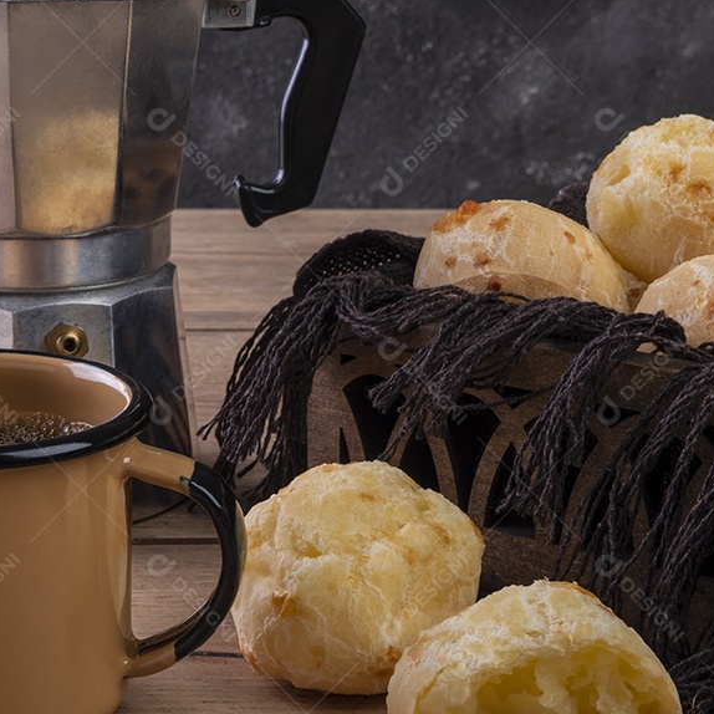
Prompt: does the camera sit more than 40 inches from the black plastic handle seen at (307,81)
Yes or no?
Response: no

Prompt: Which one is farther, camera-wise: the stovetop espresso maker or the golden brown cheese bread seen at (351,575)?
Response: stovetop espresso maker

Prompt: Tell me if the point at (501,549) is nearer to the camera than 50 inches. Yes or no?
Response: yes

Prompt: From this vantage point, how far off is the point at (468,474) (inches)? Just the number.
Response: 21.3

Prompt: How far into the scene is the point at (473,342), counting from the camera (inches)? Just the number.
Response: 20.2

